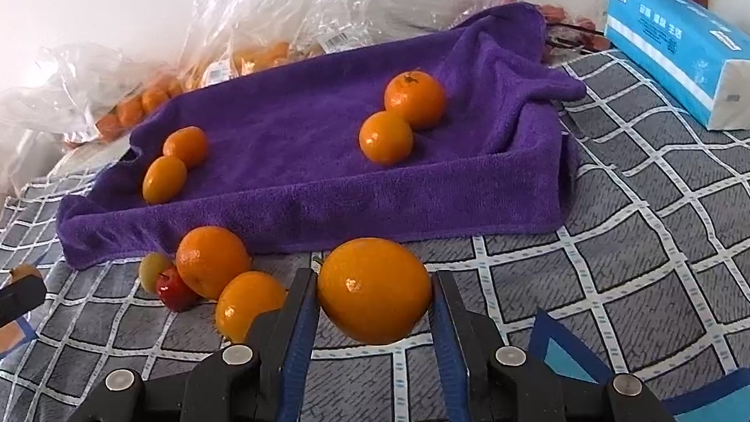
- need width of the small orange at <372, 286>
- 0.030 m
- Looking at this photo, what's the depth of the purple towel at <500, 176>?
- 0.176 m
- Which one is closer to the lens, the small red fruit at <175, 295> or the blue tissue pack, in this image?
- The small red fruit
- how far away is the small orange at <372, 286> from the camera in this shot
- 0.100 m
